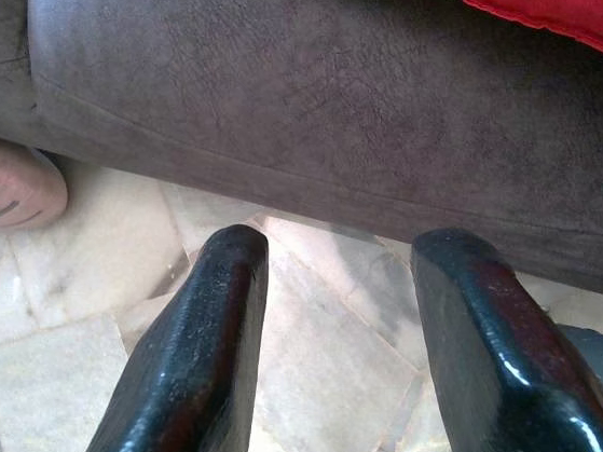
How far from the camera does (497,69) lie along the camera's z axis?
20.5 cm

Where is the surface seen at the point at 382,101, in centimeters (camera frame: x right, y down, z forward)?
(4.3, -6.7, 23.0)

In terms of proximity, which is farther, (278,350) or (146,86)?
(278,350)

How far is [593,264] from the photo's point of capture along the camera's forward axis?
0.824ft

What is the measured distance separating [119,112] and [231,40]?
4.22 inches

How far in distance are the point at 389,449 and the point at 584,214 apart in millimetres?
521

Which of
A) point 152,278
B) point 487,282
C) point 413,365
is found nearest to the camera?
point 487,282

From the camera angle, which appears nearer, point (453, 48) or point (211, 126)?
point (453, 48)

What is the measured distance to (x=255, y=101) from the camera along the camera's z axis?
0.840 feet

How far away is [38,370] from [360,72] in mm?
809

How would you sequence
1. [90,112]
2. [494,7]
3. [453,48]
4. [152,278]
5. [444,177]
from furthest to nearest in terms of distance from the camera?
[152,278]
[90,112]
[444,177]
[453,48]
[494,7]

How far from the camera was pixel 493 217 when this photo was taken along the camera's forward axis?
24.8 cm

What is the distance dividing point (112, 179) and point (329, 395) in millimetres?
521

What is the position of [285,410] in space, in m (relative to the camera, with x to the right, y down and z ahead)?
(-0.025, 0.282, 0.670)

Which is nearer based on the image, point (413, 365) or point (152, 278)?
point (413, 365)

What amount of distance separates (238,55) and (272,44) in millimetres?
22

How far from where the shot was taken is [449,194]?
9.80 inches

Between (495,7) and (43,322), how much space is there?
85.5 cm

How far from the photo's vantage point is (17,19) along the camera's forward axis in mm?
301

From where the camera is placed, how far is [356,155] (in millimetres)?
254

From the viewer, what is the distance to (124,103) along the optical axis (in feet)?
0.96

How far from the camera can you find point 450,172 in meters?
0.24

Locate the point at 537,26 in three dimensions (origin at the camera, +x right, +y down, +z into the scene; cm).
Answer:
(8.8, -7.4, 15.7)
